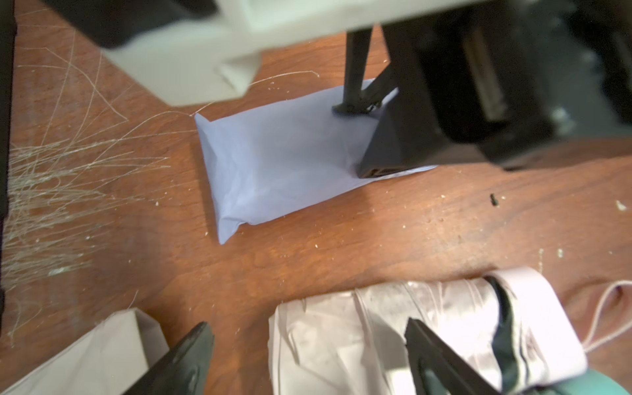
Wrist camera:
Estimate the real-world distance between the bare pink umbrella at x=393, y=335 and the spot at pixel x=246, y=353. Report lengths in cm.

Best guess: 9.7 centimeters.

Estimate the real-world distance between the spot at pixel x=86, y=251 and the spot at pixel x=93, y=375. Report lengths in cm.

Best guess: 8.4 centimeters.

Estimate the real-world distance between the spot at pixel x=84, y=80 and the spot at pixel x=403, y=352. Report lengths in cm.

Best guess: 32.6 centimeters.

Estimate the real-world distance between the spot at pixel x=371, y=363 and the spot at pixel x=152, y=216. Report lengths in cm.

Best guess: 17.7 centimeters.

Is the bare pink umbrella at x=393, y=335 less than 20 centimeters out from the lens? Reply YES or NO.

YES

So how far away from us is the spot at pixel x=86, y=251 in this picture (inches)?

It's 6.7 inches away.

